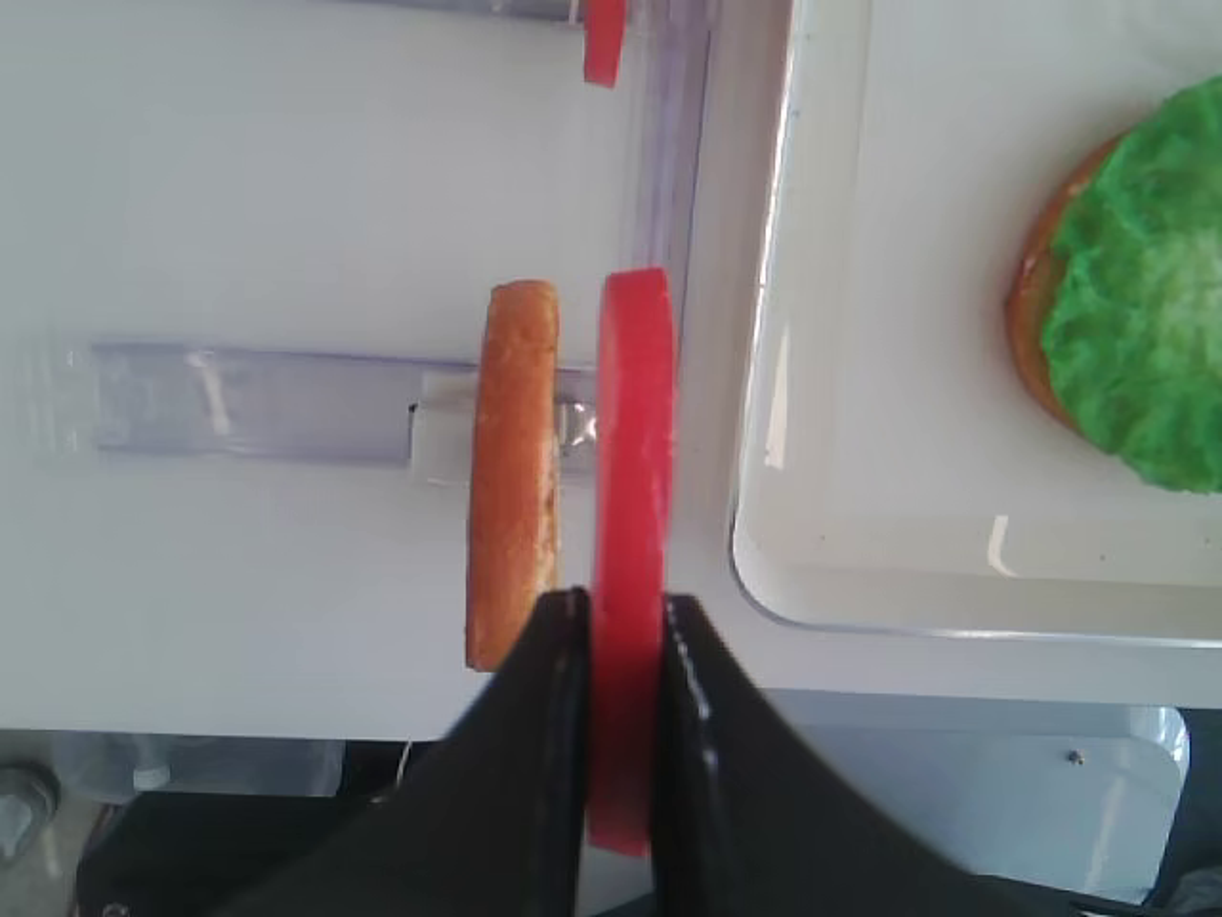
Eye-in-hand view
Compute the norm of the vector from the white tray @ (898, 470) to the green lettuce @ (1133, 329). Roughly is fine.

0.08 m

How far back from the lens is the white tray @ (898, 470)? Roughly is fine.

0.29 m

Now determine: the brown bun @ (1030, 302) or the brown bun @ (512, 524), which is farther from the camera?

the brown bun @ (1030, 302)

